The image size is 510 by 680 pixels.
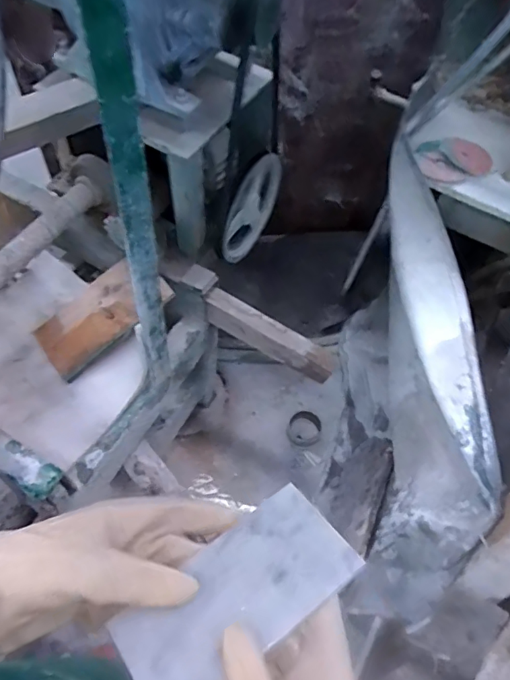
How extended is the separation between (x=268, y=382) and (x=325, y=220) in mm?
553

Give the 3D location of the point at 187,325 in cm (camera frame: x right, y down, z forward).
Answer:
(-12.9, -2.7, 100.6)

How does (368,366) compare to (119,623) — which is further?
(368,366)

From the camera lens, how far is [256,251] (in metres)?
1.63

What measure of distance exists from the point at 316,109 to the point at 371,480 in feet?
2.82

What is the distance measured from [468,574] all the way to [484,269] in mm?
973

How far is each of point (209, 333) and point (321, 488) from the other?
495 mm

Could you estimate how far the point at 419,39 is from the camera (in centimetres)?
110.1

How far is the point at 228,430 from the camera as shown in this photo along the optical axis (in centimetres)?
134.5

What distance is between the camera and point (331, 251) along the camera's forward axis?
1.58m

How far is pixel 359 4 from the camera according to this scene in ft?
3.40

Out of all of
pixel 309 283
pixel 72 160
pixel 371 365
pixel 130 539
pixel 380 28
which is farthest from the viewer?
pixel 309 283

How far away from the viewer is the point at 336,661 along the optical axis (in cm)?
30.2

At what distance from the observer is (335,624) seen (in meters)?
0.32

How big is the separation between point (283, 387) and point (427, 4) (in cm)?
90.4

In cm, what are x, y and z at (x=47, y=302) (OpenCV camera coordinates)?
(-38.1, -6.9, 96.0)

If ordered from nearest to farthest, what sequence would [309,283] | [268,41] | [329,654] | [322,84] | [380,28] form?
[329,654], [268,41], [380,28], [322,84], [309,283]

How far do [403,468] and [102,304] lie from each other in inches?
25.68

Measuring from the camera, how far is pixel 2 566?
0.969 feet

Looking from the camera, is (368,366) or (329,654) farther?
(368,366)

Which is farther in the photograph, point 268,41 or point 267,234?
point 267,234

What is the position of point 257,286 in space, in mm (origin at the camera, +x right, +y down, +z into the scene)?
(7, -167, 1619)

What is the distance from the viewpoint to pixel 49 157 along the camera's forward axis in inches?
50.89
